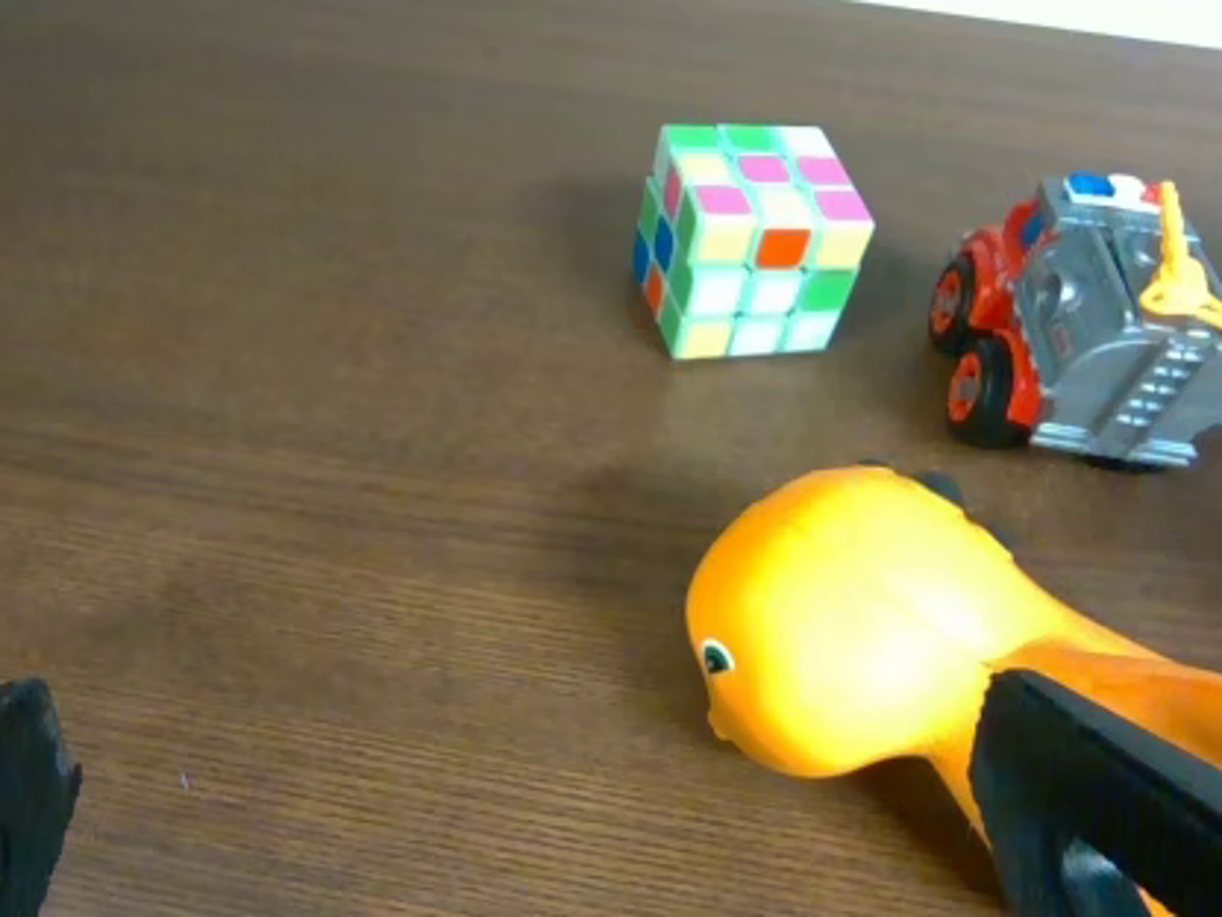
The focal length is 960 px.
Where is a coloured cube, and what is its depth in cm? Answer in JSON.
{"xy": [753, 213], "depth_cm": 28.8}
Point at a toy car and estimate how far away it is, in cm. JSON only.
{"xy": [1088, 324], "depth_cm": 26.2}
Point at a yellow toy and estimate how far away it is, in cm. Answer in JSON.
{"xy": [865, 606], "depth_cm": 19.2}
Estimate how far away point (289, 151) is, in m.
0.40
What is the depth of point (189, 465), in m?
0.28
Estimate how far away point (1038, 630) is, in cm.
19.6
